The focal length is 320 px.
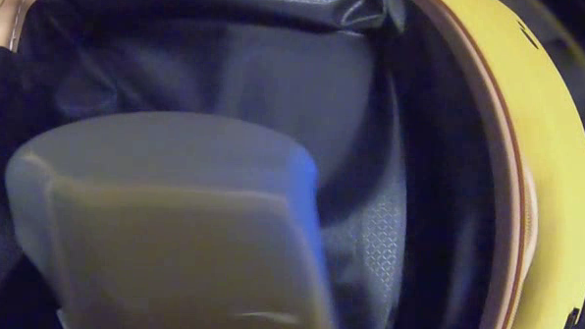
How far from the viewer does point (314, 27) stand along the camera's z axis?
164 millimetres

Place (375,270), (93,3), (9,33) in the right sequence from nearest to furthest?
(9,33)
(93,3)
(375,270)

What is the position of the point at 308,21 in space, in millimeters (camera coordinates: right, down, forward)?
(17, -89, 159)

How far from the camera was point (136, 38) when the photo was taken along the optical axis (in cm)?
14.2

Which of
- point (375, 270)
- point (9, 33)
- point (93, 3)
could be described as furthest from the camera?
point (375, 270)

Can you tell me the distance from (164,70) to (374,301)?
0.18 metres

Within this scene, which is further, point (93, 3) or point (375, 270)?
point (375, 270)

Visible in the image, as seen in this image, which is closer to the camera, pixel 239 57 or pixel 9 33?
pixel 9 33

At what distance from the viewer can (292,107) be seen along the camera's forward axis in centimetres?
16.2

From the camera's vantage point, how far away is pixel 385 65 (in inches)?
6.75

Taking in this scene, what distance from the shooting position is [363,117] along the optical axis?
0.17 meters

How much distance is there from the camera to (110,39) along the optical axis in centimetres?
13.7

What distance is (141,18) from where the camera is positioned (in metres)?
0.14

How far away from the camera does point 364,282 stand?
16.1 centimetres

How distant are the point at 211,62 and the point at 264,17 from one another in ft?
0.14

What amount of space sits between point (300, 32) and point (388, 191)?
0.10 metres

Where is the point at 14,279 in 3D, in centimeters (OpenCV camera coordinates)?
(-9.6, 4.3, 7.3)

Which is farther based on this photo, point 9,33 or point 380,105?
point 380,105

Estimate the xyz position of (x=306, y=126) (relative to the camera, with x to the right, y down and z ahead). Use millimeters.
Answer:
(8, -22, 162)

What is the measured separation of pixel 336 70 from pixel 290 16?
4.0 centimetres

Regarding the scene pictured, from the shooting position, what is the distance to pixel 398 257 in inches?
6.44

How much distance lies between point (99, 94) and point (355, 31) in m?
0.14
